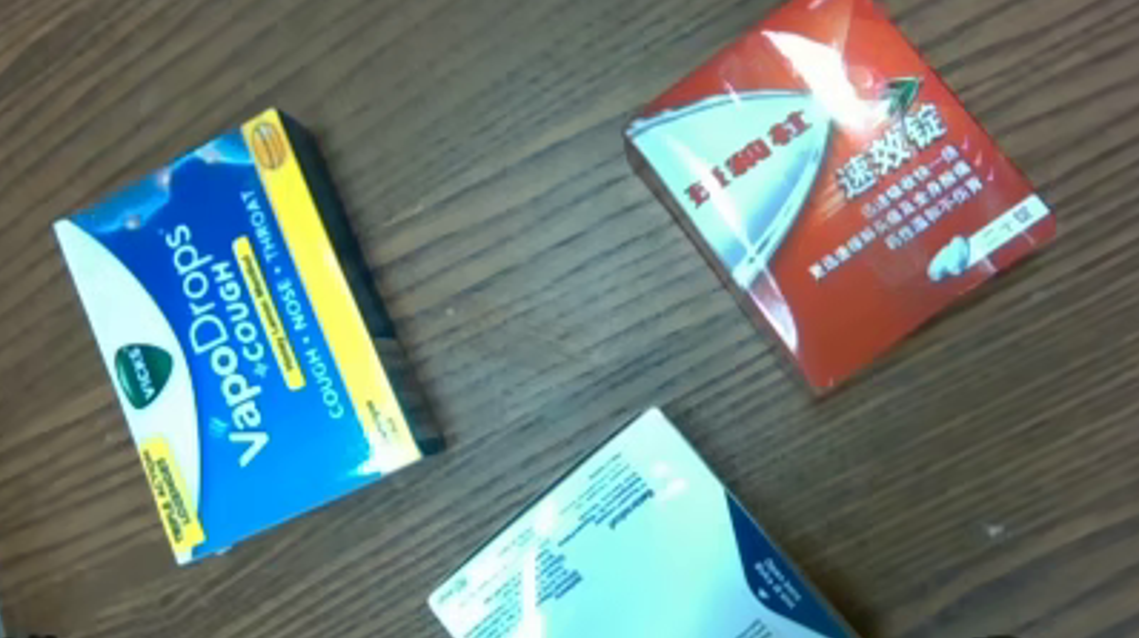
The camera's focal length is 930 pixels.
the box at 230,298 est. width (inches):
3.2
camera depth of the box at 230,298 (inches):
10.6
